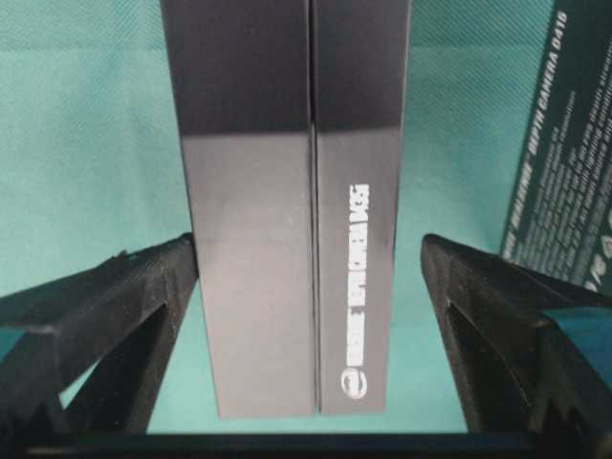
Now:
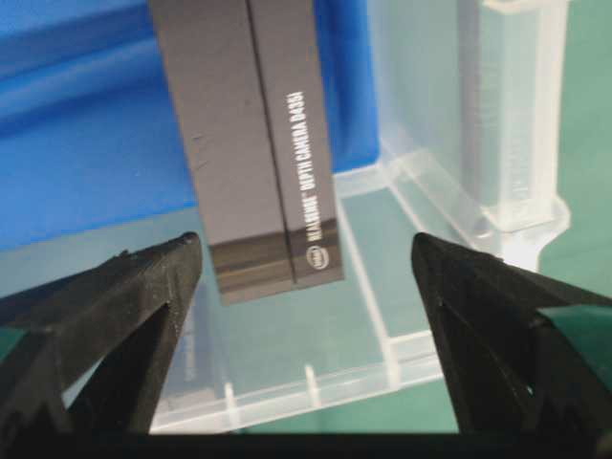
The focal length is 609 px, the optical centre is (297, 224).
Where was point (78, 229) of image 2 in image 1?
out of view
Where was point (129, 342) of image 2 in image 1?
on the gripper
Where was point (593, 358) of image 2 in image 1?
on the gripper
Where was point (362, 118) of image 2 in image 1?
out of view
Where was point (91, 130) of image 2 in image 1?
out of view
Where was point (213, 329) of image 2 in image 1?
out of view
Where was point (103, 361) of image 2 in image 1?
on the gripper
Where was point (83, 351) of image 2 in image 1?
on the gripper
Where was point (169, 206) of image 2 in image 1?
out of view
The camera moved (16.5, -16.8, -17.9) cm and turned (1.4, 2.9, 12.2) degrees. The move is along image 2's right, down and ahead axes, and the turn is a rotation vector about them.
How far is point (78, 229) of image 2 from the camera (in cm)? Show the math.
In image 1: out of view, so can't triangulate
Depth by eye ≈ 32.2 cm
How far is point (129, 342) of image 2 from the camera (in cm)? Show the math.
In image 1: it moves with the camera, so can't triangulate
Depth by eye ≈ 14.0 cm
